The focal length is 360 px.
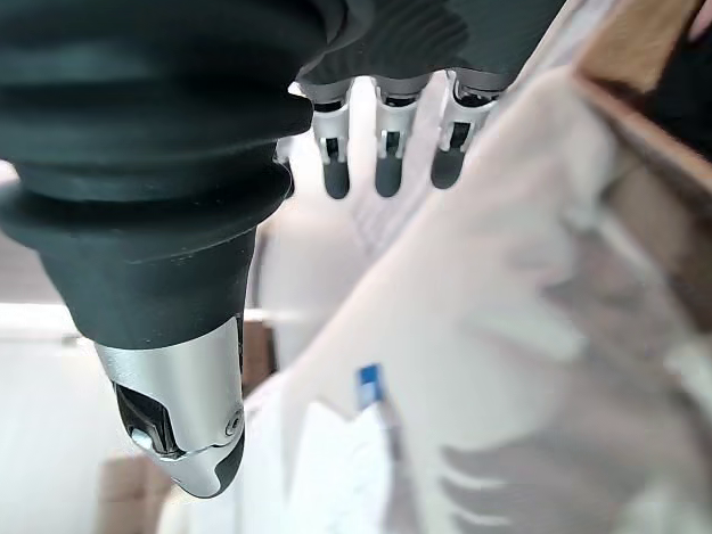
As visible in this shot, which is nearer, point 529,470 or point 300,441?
point 529,470

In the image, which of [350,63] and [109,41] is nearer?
[109,41]

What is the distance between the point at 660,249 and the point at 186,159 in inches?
18.67

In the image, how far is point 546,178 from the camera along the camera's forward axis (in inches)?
17.01

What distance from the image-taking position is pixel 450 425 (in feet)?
1.110

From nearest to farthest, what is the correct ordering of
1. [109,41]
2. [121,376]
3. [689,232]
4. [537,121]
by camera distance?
[109,41], [121,376], [689,232], [537,121]

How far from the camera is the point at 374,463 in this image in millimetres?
396

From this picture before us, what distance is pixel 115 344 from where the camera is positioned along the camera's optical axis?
6.2 centimetres

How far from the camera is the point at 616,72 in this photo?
494mm

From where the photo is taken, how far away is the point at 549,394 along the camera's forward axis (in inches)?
12.26

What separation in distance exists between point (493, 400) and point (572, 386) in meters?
0.064

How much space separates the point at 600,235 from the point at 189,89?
472 millimetres

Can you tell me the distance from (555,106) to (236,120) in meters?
0.538

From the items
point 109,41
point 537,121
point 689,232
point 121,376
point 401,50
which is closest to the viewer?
point 109,41

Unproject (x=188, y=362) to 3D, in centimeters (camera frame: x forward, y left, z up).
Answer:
(6.7, 3.2, -1.9)

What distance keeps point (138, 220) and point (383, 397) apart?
1.320 feet

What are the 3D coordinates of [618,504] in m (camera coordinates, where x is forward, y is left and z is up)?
(0.264, -0.192, -0.175)

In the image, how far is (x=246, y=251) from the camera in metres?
0.068

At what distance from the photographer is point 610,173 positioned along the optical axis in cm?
43.7

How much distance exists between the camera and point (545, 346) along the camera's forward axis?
0.332 metres

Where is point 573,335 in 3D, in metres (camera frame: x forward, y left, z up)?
(0.335, -0.197, -0.063)

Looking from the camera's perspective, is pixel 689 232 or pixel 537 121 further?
pixel 537 121

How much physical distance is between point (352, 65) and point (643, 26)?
21.89 inches
